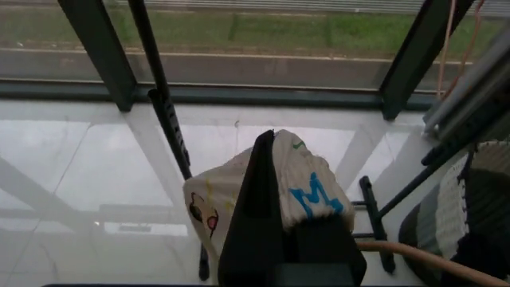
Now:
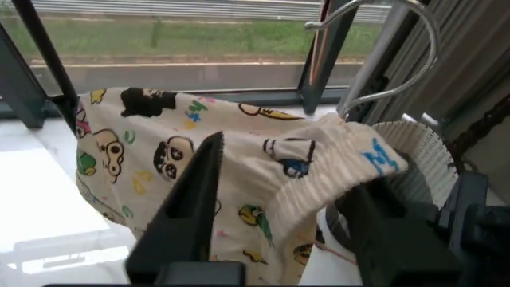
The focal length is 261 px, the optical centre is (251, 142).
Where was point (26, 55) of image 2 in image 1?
[123, 44]
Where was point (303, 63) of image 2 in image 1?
[389, 63]
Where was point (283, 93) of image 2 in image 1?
[360, 95]
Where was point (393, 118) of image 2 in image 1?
[497, 134]
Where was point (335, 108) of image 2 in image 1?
[422, 116]
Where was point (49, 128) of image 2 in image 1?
[135, 112]
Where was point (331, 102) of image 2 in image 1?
[418, 109]
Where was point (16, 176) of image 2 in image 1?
[107, 152]
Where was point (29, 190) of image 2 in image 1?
[116, 166]
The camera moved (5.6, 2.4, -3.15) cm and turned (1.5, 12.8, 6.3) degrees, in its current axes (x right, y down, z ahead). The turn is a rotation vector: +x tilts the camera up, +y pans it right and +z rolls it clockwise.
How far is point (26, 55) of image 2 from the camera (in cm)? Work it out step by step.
Same point in image 1: (123, 44)
Lens distortion: small
Without the rotation = (123, 44) rotated by (-1.5, -12.8, -6.3) degrees = (30, 57)
Shift in x = 30 - 26 = 4 px, too small to triangulate
Depth ≈ 114.5 cm
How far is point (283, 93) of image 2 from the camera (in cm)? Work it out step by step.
Same point in image 1: (360, 95)
Lens distortion: small
Without the rotation = (360, 95) rotated by (-1.5, -12.8, -6.3) degrees = (291, 97)
Shift in x = 291 - 283 = 8 px, too small to triangulate
Depth ≈ 159.6 cm
